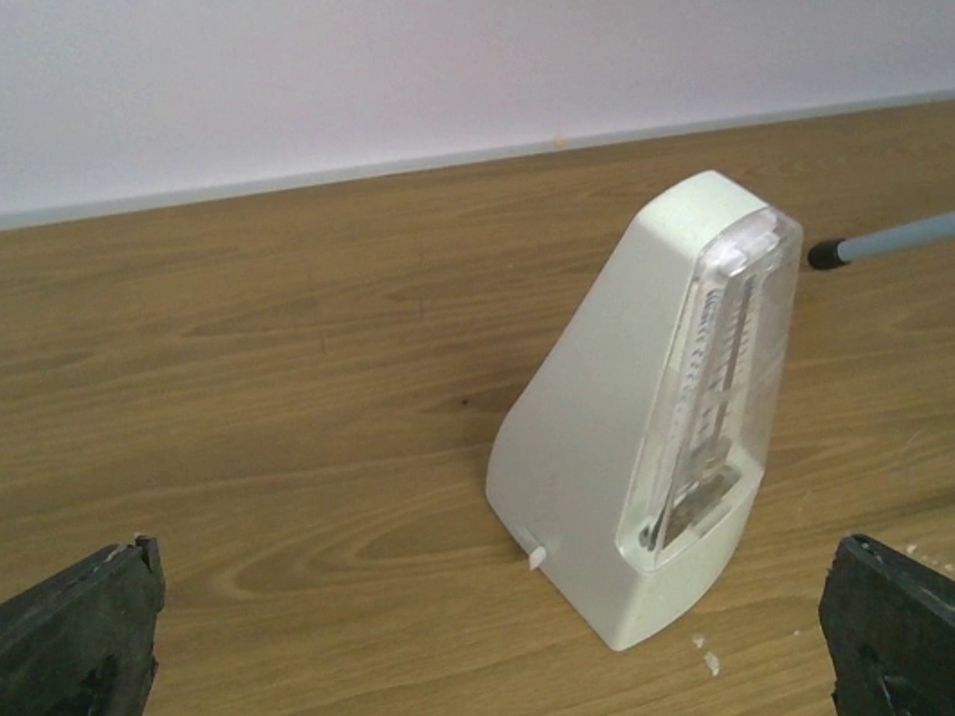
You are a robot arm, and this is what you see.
How far ahead of the fingertips, along the gripper's axis, is the metronome at x=656, y=433 (m)?
Approx. 0.130 m
Which side of the fingers is the metronome at x=656, y=433 on, and how far over (m)?
Right by 0.058 m
